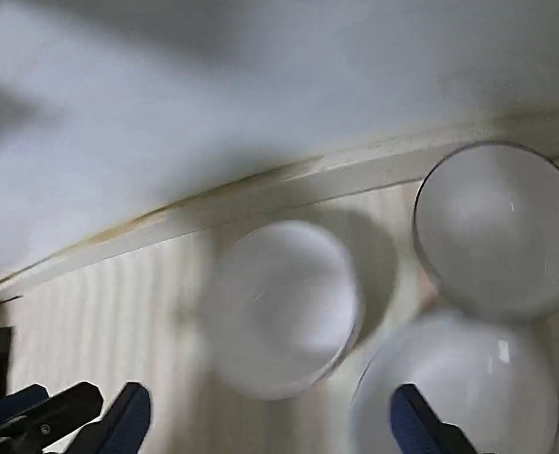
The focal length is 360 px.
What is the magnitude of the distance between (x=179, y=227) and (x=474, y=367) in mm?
281

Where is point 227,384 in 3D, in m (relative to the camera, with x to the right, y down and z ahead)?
(-0.043, 0.129, 0.280)

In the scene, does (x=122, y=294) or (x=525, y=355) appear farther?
(x=122, y=294)

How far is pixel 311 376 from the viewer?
8.63 inches

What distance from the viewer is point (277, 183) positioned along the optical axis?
0.289m

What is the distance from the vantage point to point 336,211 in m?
0.299

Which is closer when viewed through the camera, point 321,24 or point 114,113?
point 321,24

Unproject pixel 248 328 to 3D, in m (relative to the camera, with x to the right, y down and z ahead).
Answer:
(-0.025, 0.080, 0.283)

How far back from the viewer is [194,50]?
0.590 feet

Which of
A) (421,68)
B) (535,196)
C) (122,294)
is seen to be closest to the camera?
(421,68)

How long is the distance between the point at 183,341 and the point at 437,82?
0.295 m

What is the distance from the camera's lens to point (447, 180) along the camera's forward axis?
0.213 metres

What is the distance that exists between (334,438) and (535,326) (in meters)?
0.163

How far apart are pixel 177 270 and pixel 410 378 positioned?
24.2cm

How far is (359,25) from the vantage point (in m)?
0.167

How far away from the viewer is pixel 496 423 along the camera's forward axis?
18.0 centimetres

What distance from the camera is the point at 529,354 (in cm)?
18.9

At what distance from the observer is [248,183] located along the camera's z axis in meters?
0.297

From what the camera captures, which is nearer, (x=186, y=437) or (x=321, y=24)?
(x=321, y=24)

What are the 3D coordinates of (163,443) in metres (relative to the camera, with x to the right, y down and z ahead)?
(-0.108, 0.196, 0.280)

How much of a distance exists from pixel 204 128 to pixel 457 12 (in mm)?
174

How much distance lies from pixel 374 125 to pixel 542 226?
0.455ft

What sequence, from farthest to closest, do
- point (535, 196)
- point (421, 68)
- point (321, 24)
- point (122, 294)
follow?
1. point (122, 294)
2. point (535, 196)
3. point (421, 68)
4. point (321, 24)
